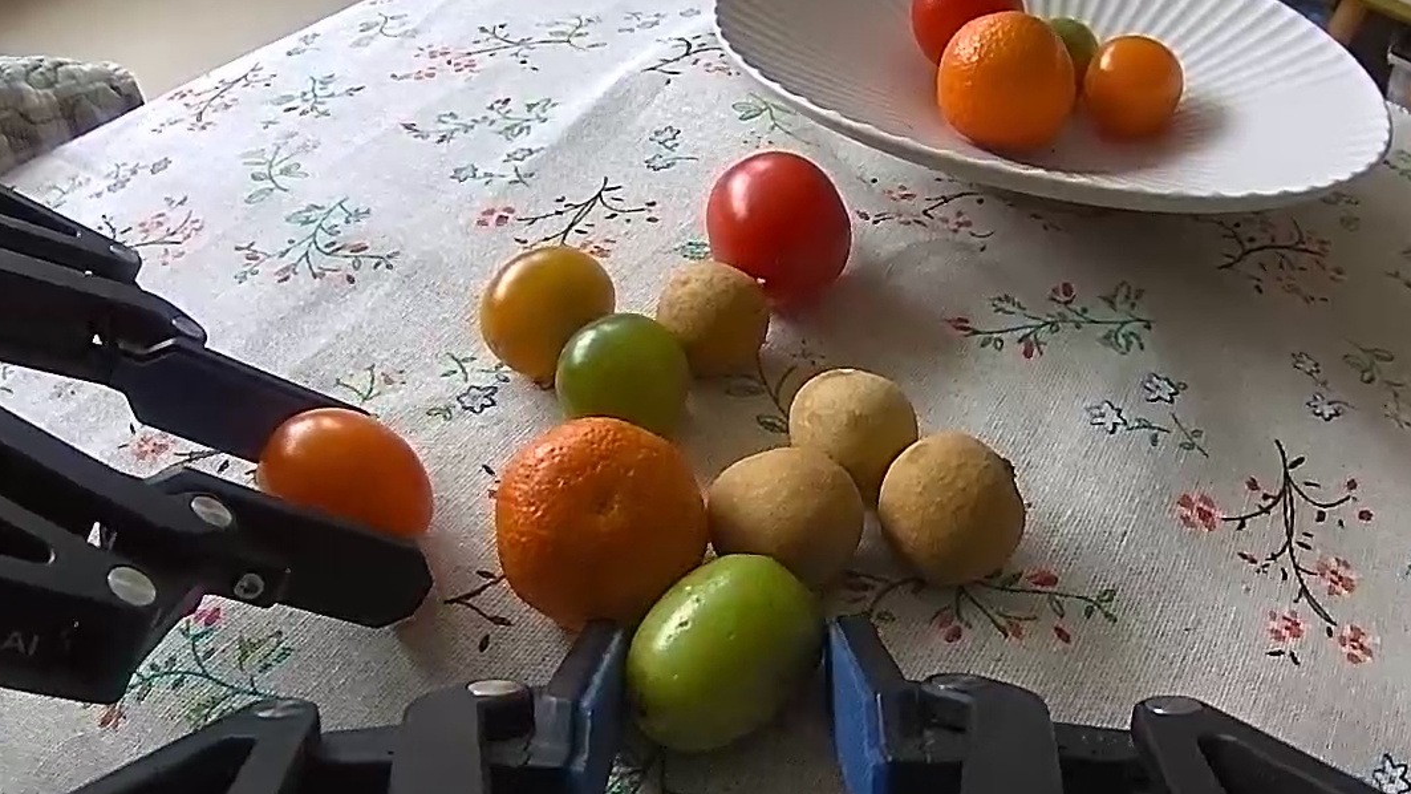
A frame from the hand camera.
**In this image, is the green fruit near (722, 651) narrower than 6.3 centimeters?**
Yep

